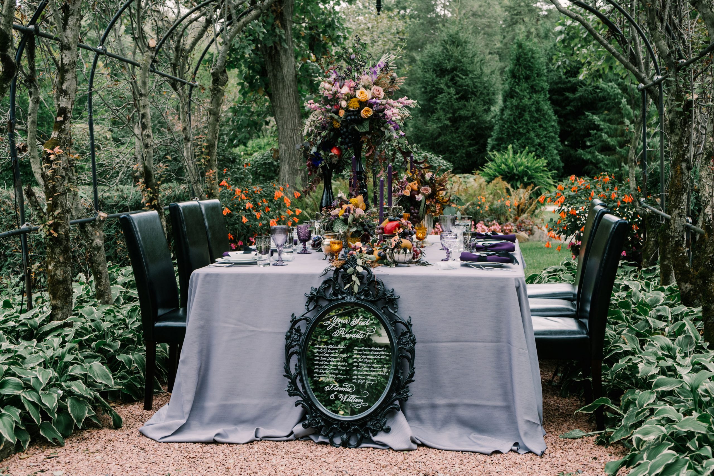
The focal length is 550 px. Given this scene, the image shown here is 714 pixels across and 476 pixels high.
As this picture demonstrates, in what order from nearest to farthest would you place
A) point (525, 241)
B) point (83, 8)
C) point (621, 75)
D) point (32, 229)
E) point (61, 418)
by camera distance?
point (61, 418), point (32, 229), point (83, 8), point (621, 75), point (525, 241)

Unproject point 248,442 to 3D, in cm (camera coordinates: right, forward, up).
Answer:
(-53, 272, -101)

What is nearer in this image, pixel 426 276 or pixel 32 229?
pixel 426 276

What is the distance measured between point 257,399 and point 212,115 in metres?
3.61

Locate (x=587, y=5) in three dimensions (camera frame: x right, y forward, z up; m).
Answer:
(1.61, 3.88, 1.63)

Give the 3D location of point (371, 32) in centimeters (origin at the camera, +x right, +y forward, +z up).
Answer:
(45, 1769, 655)

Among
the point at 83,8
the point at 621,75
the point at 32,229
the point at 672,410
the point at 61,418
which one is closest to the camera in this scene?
the point at 672,410

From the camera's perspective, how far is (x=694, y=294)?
343 centimetres

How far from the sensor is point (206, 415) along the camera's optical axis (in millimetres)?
2855

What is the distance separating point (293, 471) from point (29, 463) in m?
1.23

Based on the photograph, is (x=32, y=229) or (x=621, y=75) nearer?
(x=32, y=229)

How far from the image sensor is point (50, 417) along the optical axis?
281 cm

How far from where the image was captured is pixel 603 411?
2.78 meters

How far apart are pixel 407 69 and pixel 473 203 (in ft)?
26.1

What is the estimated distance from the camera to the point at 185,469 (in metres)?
2.47

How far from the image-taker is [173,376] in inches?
133

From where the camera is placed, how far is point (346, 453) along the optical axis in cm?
261

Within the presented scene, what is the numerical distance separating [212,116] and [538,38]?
16932mm

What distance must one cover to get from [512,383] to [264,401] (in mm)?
1235

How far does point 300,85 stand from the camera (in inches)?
354

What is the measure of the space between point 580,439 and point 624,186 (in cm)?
378

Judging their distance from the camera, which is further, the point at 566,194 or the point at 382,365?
the point at 566,194

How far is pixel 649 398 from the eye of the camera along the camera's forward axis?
98.0 inches
